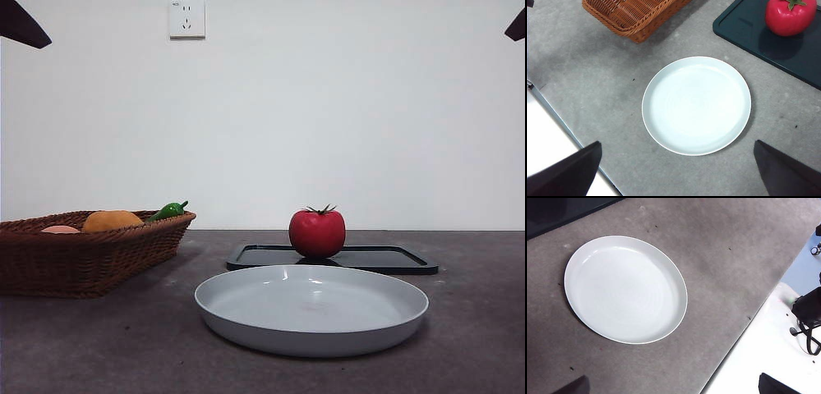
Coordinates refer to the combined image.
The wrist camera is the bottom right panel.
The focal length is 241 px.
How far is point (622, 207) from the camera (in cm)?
45.2
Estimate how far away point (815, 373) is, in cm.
47.5
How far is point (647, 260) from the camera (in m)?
0.42
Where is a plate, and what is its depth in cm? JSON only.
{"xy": [625, 288], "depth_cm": 38.3}
